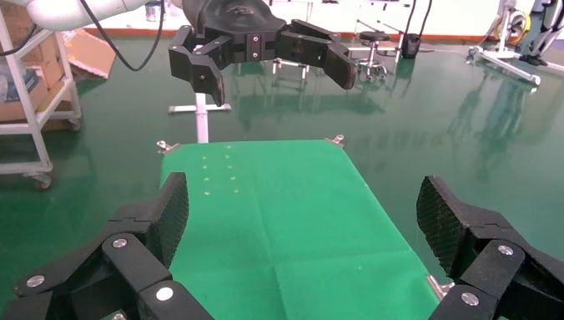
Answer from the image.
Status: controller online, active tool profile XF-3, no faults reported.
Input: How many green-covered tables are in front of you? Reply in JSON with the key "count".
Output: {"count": 1}
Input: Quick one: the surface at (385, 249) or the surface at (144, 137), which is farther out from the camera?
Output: surface at (144, 137)
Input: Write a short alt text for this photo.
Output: Black robot grippers surround a table covered with a green cloth in a workshop.
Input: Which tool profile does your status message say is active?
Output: XF-3
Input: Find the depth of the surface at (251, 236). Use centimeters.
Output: 87.8
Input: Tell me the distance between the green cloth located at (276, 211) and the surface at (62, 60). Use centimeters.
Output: 197.8
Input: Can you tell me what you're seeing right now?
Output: I see a green-covered table with black gripper jaws on either side, another black gripper above it, and a room with a shiny green floor, a white cart and some equipment behind.
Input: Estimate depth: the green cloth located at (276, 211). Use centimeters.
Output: 96.3
